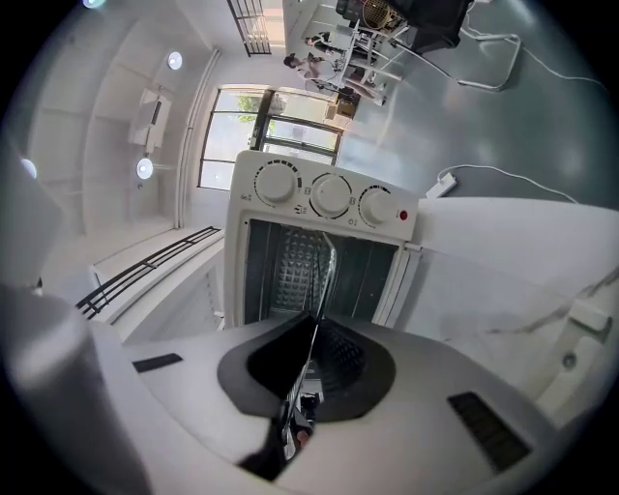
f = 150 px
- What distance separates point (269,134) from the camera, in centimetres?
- 379.4 centimetres
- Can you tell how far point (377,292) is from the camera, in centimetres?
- 23.4 centimetres
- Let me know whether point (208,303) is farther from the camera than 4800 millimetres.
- no
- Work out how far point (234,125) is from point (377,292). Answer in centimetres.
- 565.0 centimetres
